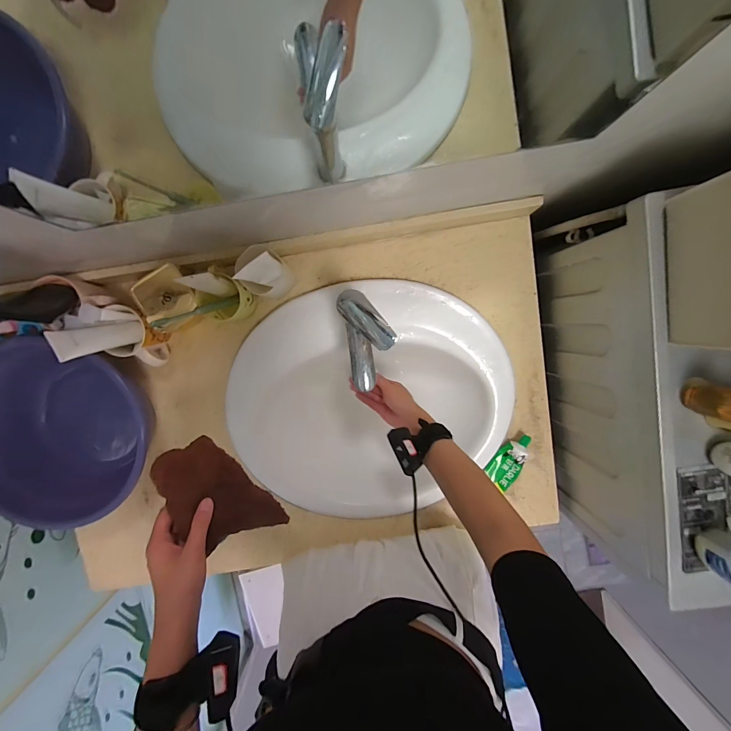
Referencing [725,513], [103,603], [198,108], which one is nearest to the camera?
[725,513]

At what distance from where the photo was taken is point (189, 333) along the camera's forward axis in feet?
2.10

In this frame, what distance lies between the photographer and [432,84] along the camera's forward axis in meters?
0.60

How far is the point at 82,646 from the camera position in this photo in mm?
738

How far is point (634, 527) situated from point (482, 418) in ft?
0.90

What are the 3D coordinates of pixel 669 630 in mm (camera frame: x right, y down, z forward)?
(1151, 1002, 1268)

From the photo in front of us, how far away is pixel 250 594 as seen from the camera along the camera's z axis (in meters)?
1.23

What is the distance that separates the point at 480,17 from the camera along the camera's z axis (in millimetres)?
588

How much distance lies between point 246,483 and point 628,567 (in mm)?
608

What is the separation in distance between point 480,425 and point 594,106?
1.725ft

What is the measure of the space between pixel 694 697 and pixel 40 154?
2097 millimetres

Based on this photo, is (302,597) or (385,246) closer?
(302,597)

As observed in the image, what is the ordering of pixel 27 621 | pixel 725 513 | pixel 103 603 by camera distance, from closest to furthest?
pixel 725 513 < pixel 27 621 < pixel 103 603

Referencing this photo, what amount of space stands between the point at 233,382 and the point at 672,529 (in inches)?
28.04

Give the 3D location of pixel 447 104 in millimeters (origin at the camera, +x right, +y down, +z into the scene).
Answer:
(147, -467, 599)

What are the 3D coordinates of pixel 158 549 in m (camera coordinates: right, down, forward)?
(-0.226, 0.201, 0.365)

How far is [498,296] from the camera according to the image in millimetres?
630

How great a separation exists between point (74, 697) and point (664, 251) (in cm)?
132.6

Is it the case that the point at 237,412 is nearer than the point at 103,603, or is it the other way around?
the point at 237,412

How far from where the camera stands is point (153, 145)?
2.163ft

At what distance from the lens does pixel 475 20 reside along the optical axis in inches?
23.16

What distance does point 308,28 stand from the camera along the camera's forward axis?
18.52 inches

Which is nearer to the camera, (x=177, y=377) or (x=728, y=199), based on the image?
(x=728, y=199)
